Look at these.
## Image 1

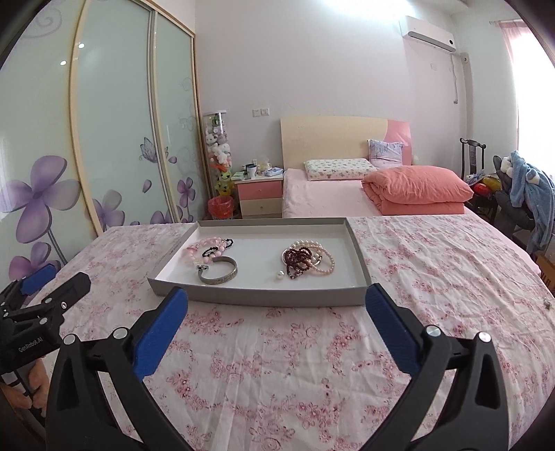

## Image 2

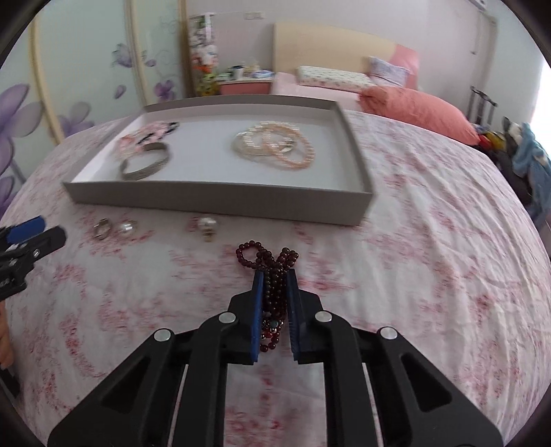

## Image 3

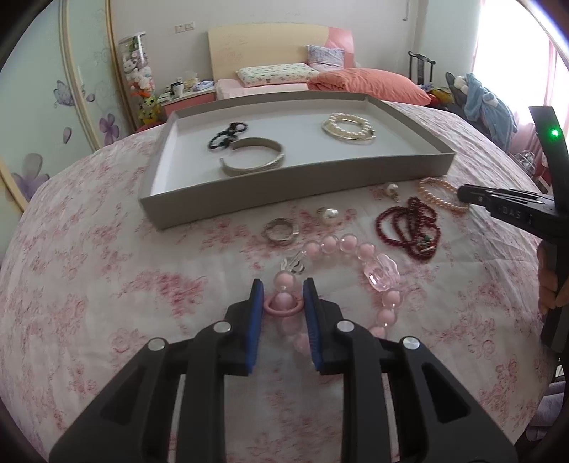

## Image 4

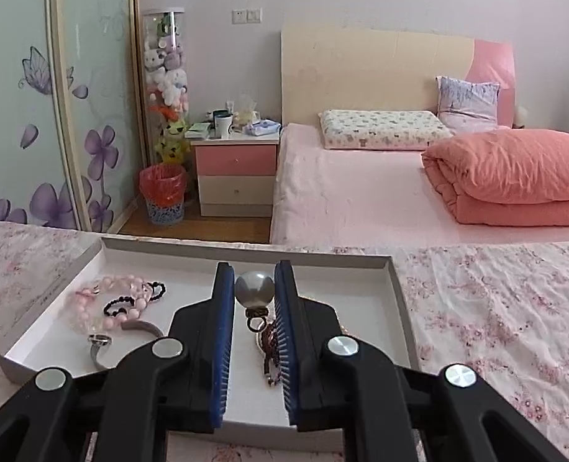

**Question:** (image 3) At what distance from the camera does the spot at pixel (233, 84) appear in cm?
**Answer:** 148 centimeters.

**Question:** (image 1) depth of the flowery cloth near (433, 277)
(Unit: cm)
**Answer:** 27 centimeters.

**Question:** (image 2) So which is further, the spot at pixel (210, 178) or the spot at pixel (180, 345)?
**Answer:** The spot at pixel (210, 178).

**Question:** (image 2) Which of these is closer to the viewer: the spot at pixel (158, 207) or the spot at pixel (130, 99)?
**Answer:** The spot at pixel (158, 207).

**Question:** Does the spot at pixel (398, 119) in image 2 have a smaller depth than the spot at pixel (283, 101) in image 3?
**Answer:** No.

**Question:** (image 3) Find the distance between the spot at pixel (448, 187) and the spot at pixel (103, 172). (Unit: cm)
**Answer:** 46 centimeters.

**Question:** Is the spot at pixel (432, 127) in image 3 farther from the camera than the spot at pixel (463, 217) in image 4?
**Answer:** No.

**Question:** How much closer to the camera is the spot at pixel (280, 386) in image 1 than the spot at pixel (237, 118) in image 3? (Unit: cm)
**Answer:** 12 centimeters.

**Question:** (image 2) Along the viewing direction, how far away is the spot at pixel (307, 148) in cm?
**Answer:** 21 centimeters.

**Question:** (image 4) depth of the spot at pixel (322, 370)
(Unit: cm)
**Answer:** 8 centimeters.

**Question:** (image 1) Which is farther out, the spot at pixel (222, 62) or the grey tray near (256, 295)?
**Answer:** The spot at pixel (222, 62).

